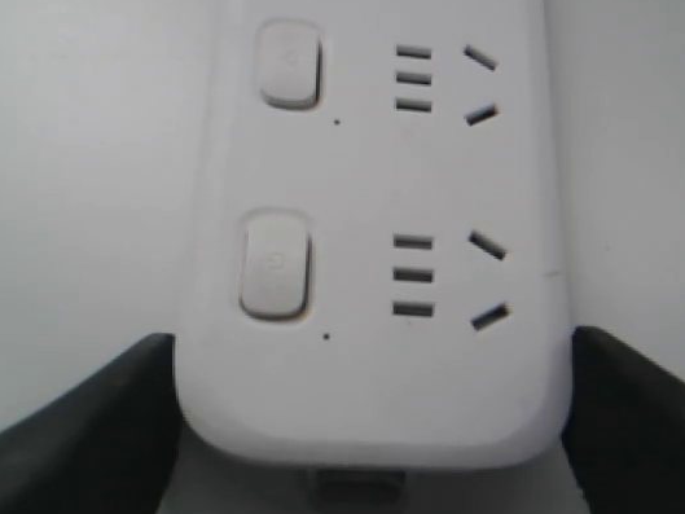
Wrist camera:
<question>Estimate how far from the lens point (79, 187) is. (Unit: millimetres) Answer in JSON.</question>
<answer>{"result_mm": 144}</answer>
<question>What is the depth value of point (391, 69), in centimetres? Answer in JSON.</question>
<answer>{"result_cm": 12.8}</answer>
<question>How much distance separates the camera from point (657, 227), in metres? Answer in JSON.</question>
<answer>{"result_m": 0.158}</answer>
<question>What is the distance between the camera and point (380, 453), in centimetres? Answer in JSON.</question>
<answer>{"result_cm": 10.7}</answer>
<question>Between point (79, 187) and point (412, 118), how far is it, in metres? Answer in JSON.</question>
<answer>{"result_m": 0.075}</answer>
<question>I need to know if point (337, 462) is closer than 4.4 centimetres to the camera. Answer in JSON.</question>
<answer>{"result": false}</answer>
